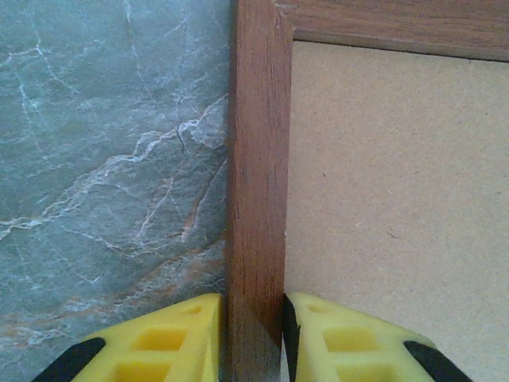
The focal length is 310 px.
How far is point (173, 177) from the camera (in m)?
0.093
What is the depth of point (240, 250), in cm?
8.8
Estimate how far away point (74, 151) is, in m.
0.088
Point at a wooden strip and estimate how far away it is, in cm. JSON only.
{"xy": [260, 65], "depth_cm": 8.5}
